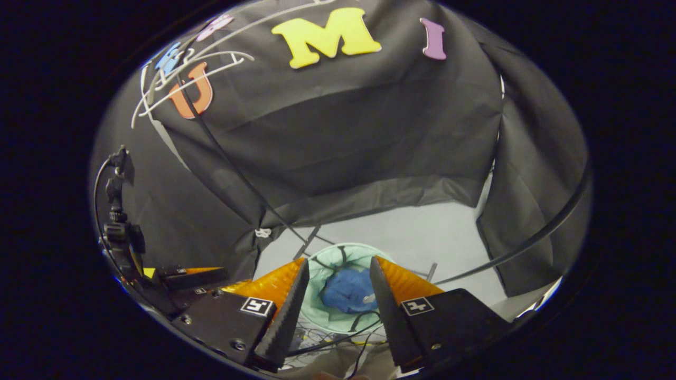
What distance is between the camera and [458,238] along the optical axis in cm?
83.4

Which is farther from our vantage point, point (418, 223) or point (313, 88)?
point (418, 223)

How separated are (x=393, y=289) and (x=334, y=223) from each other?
1.028 metres

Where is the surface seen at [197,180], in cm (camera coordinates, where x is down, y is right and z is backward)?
(-7.1, -65.7, -57.2)

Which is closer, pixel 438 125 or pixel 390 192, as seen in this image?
pixel 438 125

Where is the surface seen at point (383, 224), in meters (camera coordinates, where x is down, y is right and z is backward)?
(0.220, 0.289, -1.059)

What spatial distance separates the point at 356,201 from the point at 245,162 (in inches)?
28.14

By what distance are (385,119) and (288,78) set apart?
453 mm

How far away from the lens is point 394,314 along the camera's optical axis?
0.066m

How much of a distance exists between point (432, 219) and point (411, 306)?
3.617 feet

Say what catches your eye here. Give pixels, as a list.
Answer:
- hamper (322,311)

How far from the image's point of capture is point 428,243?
89.3 cm

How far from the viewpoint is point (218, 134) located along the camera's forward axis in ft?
1.676

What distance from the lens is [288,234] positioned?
109.6 cm

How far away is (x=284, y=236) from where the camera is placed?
109.0 centimetres

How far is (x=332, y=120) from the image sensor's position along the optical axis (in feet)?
2.082

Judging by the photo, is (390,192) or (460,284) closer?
(460,284)

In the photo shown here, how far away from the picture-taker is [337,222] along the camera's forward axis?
1.108 m
